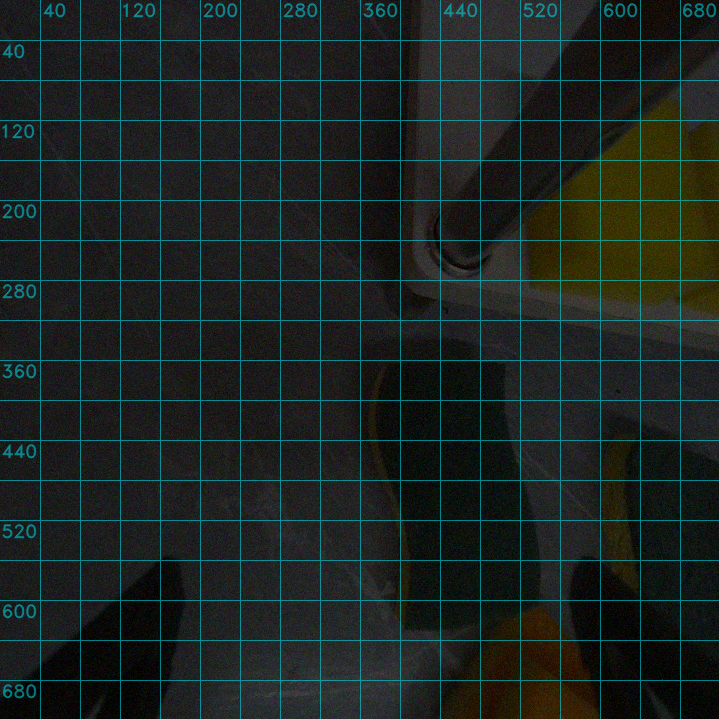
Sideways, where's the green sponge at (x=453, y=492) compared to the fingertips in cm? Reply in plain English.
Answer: I need to move sideways to line up with the green sponge at (x=453, y=492), and the move is 3.7 cm right.
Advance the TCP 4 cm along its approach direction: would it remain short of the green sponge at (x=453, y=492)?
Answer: yes
